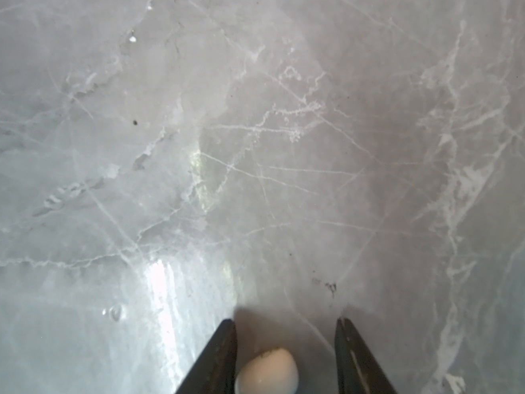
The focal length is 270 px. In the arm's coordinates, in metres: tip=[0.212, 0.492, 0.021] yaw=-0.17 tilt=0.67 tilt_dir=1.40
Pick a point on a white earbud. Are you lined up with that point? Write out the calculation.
White earbud: pixel (266, 375)
Where the gripper would land if it went straight down: (283, 328)
Gap right in the picture ≈ -0.005 m
Gap up in the picture ≈ -0.010 m
Picture right, in the arm's axes = (cos(yaw), sin(yaw)) = (cos(-0.17), sin(-0.17)) = (0.986, -0.169)
Picture up, in the arm's axes = (-sin(yaw), cos(yaw)) = (0.169, 0.986)
Move = gap right · picture right + gap up · picture up = -0.005 · (0.986, -0.169) + (-0.010) · (0.169, 0.986) = (-0.007, -0.009) m
New position = tip + move = (0.212, 0.492) + (-0.007, -0.009) = (0.205, 0.483) m
Distance to move = √((-0.007)² + (-0.009)²) = 0.011 m
Lined up (within 0.02 m)? 0.011 < 0.02, so yes
